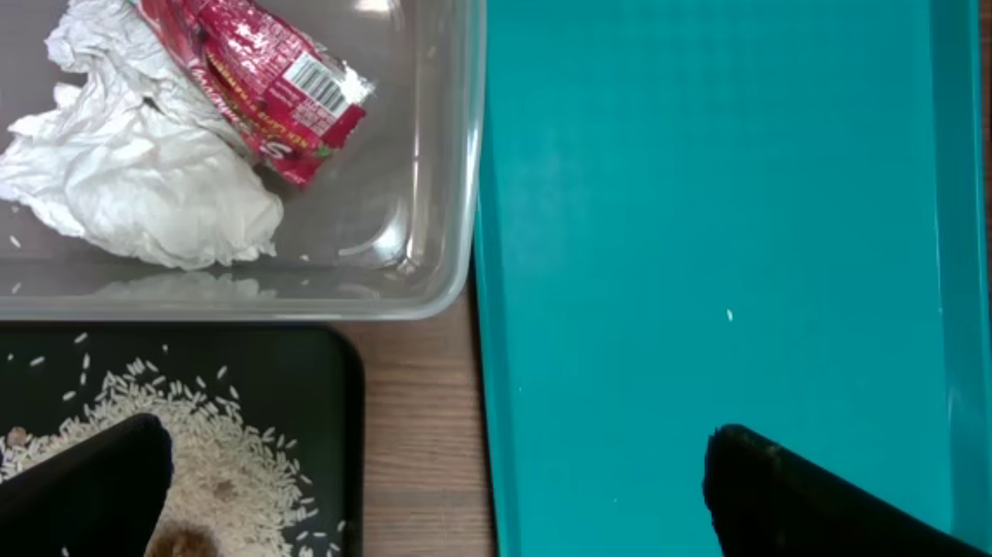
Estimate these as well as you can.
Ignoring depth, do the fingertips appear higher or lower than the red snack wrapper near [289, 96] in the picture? lower
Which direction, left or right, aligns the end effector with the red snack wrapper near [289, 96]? left
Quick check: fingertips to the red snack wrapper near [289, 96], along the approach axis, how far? approx. 195 mm
